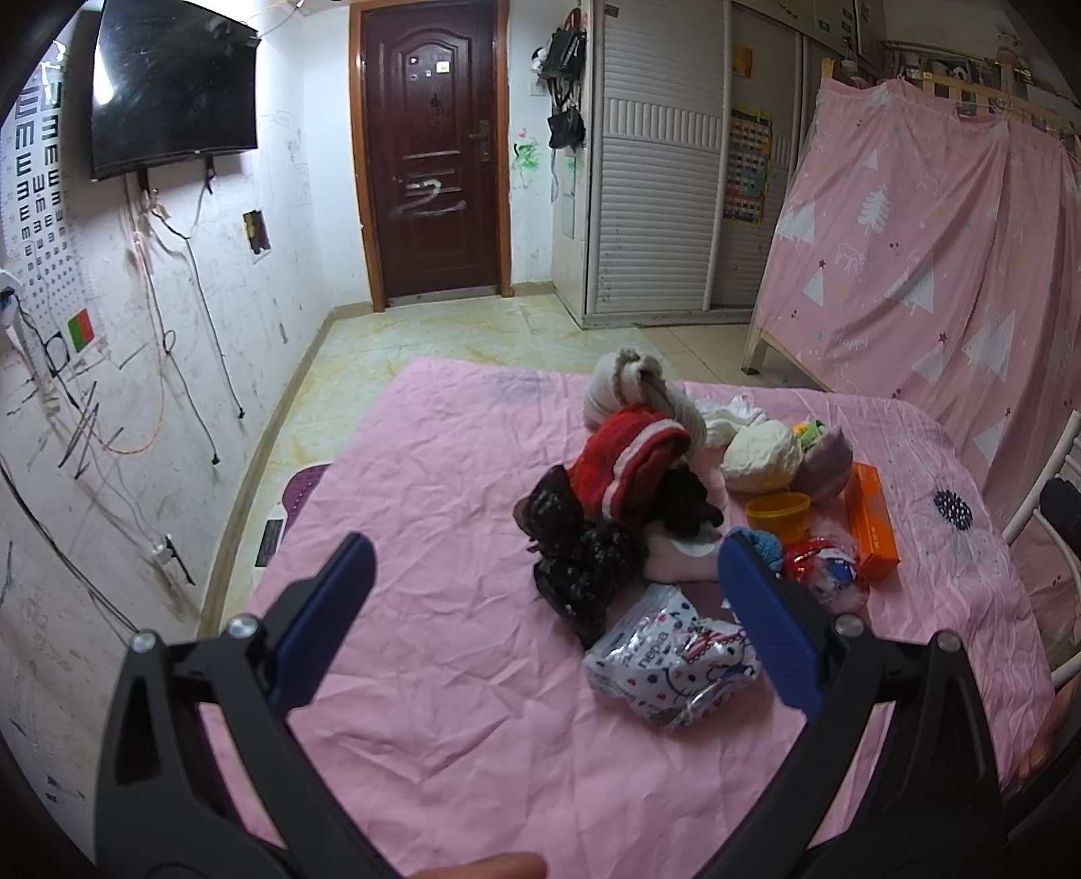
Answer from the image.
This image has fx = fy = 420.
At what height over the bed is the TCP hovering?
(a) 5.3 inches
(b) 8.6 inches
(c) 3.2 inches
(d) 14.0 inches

(c) 3.2 inches

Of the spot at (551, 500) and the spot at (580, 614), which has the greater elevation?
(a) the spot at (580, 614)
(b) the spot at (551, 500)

(b) the spot at (551, 500)

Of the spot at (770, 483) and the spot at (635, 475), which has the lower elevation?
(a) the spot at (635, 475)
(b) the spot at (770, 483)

(b) the spot at (770, 483)

